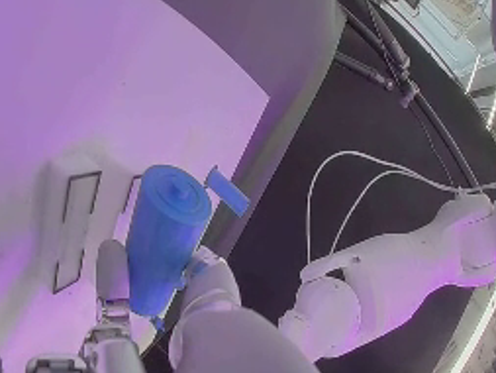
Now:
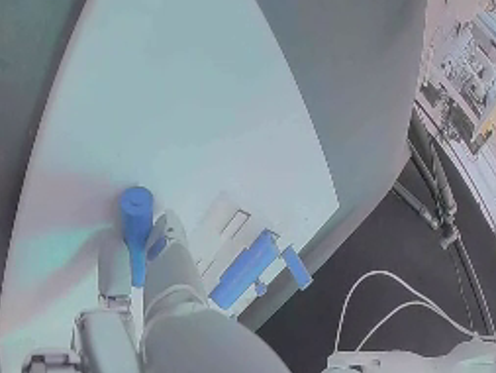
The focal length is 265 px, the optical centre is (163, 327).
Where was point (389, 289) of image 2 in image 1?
[355, 168]
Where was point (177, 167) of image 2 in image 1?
out of view
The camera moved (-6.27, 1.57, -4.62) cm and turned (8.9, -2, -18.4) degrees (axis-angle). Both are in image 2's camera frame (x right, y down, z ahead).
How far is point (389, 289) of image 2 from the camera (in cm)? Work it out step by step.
Same point in image 1: (355, 168)
Lens distortion: too large to triangulate
Depth by eye ≈ 56.3 cm
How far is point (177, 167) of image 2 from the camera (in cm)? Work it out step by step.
Same point in image 1: out of view, so can't triangulate
Depth by eye ≈ 11.6 cm
